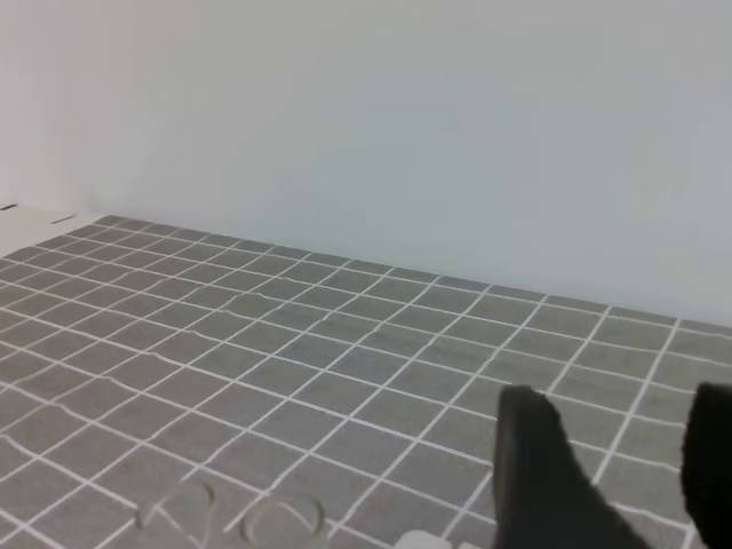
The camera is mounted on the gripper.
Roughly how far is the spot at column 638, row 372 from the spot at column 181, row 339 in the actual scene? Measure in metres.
Roughly 0.324 m.
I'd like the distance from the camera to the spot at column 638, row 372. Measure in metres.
Roughly 0.445 m from the viewpoint.
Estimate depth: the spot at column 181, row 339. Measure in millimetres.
It's roughly 530 mm from the lens.
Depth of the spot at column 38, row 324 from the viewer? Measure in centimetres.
Approximately 57.4 cm.
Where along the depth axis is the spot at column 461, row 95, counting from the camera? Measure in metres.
The depth is 0.532 m.
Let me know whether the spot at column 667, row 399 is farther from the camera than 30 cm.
yes
